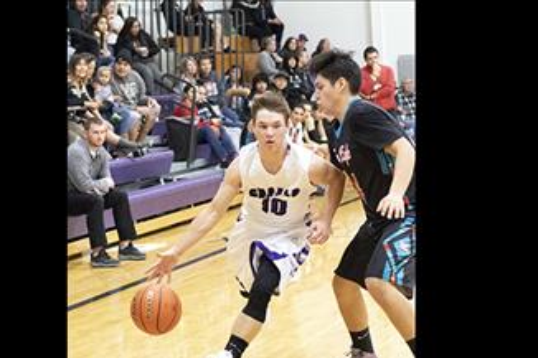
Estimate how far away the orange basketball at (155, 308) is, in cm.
568.0
